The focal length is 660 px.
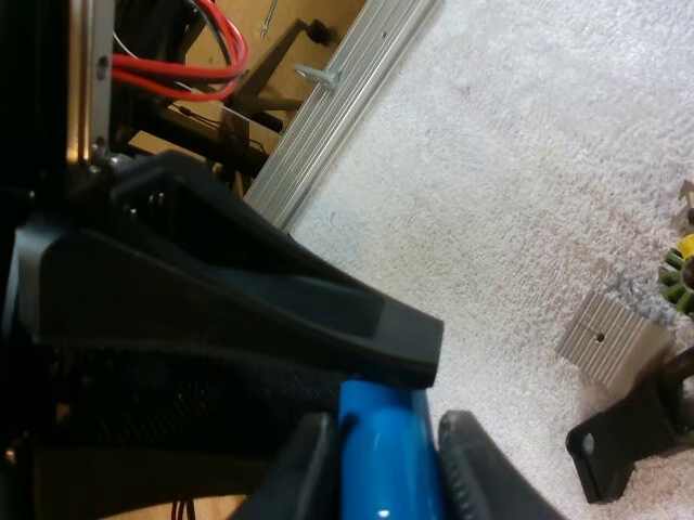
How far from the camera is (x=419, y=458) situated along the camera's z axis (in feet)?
0.358

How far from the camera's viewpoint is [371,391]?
128mm

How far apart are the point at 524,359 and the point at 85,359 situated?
1.035ft

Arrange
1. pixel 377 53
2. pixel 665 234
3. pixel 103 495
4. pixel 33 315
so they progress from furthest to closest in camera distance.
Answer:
pixel 377 53 → pixel 665 234 → pixel 103 495 → pixel 33 315

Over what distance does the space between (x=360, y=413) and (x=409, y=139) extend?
0.452 meters

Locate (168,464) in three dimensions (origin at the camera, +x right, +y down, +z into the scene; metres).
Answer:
(-0.040, 0.042, 0.143)

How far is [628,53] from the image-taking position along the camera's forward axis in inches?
16.31

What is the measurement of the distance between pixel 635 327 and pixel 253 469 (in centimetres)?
24.9

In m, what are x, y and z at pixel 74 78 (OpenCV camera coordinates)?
(-0.053, -0.036, 0.125)

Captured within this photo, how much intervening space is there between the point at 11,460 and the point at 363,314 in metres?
0.079

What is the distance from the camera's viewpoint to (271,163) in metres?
0.685

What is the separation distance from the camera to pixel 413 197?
1.728 feet

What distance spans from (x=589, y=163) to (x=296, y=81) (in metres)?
2.027

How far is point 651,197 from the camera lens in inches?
14.80

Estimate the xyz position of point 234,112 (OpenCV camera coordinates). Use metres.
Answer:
(-0.415, -0.548, 2.284)

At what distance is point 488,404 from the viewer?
0.420 m

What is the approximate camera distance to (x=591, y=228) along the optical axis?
399mm

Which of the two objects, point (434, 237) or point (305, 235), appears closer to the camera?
point (434, 237)

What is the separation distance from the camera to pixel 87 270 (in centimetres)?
11.5

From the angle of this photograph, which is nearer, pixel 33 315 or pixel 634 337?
pixel 33 315

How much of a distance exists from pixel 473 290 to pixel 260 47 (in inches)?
85.74

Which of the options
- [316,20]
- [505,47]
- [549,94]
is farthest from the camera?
[316,20]

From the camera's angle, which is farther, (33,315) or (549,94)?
(549,94)
